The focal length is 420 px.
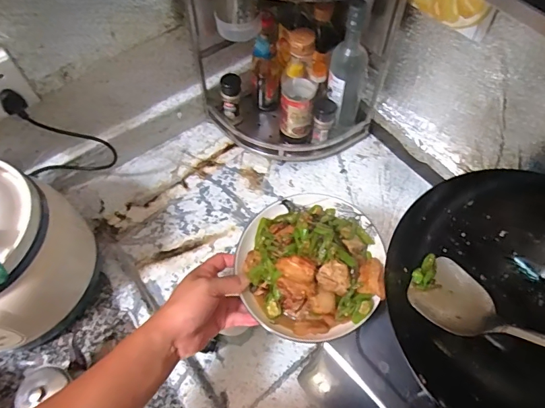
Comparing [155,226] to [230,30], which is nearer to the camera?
[230,30]

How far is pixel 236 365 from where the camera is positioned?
648 mm

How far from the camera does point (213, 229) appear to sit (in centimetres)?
76.4

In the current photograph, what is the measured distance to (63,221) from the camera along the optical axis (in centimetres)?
62.7

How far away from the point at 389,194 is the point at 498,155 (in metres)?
0.204

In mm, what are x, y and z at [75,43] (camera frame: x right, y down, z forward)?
(-286, -234, 627)

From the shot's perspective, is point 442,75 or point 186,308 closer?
point 186,308

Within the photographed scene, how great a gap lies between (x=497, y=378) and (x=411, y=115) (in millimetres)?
480

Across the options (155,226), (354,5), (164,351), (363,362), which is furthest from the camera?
(155,226)

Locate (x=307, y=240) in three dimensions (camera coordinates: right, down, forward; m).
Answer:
(0.042, 0.042, 0.496)

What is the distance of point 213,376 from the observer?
0.641 metres

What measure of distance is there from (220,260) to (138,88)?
0.389 metres

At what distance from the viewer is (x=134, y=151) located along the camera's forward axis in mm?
825

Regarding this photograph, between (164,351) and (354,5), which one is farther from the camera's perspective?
(354,5)

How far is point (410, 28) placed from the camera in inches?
25.62

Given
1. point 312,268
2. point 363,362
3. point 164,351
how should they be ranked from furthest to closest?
point 363,362
point 312,268
point 164,351

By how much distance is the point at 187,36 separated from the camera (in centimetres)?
72.0

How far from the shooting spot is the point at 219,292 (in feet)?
1.551

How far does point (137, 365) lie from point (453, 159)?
0.592m

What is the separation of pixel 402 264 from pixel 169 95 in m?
0.541

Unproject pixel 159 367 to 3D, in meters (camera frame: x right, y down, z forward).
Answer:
(-0.111, 0.162, 0.431)

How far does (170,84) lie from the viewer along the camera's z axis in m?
0.784

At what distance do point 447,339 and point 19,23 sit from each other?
2.177 ft
